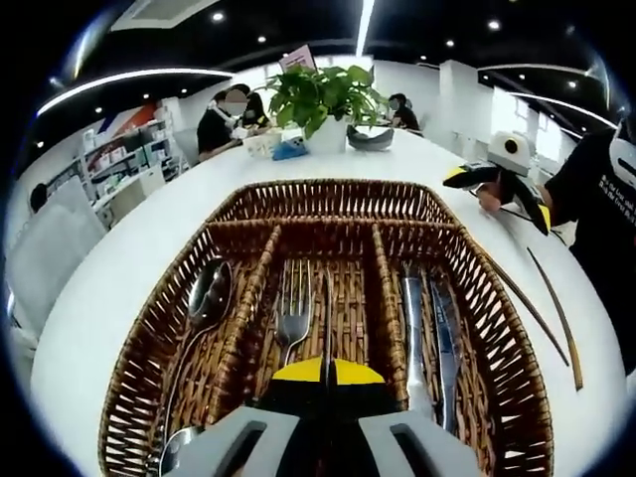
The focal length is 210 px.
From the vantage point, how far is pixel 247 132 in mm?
1020

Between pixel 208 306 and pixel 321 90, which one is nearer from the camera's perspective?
pixel 208 306

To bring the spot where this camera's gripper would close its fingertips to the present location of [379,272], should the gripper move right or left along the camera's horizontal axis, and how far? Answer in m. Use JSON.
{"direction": "right", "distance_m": 0.035}

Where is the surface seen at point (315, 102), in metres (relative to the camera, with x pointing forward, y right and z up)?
(0.443, -0.035, 0.403)

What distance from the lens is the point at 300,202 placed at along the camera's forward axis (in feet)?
0.836

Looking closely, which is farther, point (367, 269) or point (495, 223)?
point (495, 223)

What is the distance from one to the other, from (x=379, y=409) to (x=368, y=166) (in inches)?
19.51

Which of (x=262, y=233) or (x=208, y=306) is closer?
(x=208, y=306)

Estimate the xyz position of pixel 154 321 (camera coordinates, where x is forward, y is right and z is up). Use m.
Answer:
(0.111, -0.131, -0.049)

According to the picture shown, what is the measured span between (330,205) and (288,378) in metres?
0.211

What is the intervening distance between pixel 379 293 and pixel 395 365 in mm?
53

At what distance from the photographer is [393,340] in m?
0.093

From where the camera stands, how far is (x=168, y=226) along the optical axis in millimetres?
308

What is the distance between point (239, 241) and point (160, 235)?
241 millimetres

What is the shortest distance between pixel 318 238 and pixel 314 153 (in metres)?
0.515

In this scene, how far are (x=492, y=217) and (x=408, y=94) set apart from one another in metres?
4.542

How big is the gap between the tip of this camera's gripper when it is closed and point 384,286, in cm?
4.8

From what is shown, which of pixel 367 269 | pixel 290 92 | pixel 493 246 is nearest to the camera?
pixel 367 269

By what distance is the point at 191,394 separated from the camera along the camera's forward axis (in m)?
0.099

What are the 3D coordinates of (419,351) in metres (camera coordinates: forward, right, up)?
(0.124, 0.062, -0.065)

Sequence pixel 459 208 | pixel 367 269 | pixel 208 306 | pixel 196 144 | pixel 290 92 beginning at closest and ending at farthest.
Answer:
pixel 208 306 → pixel 367 269 → pixel 459 208 → pixel 290 92 → pixel 196 144

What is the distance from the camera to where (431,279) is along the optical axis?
0.571 ft

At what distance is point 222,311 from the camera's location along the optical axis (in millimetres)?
150

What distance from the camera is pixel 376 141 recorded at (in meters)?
0.593

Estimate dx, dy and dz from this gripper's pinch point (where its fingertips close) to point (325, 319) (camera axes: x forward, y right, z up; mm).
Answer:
(27, 0, 4)

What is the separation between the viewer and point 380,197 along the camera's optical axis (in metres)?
0.244

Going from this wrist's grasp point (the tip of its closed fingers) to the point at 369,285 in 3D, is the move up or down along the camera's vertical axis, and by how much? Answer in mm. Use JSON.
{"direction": "up", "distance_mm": 27}
